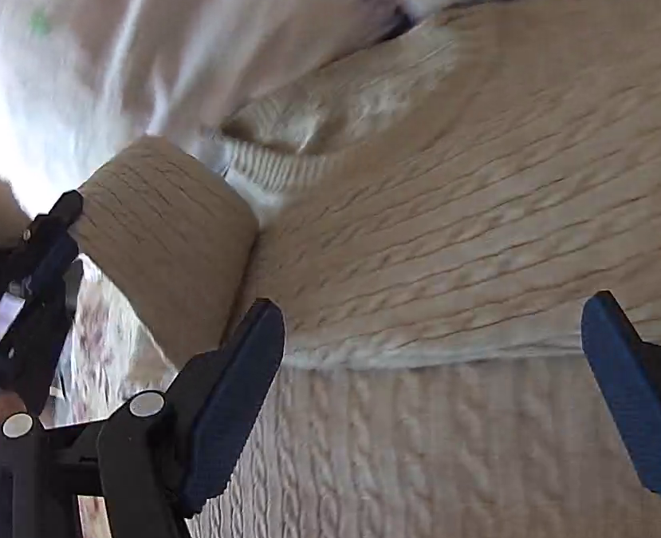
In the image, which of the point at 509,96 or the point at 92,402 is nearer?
the point at 509,96

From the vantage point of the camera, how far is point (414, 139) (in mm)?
237

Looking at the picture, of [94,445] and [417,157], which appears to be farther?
[417,157]

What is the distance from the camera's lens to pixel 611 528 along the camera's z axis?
0.392ft

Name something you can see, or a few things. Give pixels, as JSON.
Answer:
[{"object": "cream cable-knit sweater", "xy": [594, 199]}]

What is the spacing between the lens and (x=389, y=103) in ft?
0.85

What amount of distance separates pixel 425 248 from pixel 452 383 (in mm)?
61

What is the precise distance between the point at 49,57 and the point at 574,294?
0.36m

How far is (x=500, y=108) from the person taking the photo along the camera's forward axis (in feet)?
0.65

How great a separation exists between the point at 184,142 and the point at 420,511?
300mm

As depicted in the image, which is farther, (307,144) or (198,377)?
(307,144)

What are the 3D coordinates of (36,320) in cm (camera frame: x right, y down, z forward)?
(-19.1, 4.1, 27.5)

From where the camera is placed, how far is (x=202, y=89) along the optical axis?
1.023 feet

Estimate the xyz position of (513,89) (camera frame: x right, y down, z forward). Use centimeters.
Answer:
(8.0, -7.9, 19.5)

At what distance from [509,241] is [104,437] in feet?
0.51

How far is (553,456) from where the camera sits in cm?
14.2

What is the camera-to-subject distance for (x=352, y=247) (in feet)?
0.81

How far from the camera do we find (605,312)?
9.3cm
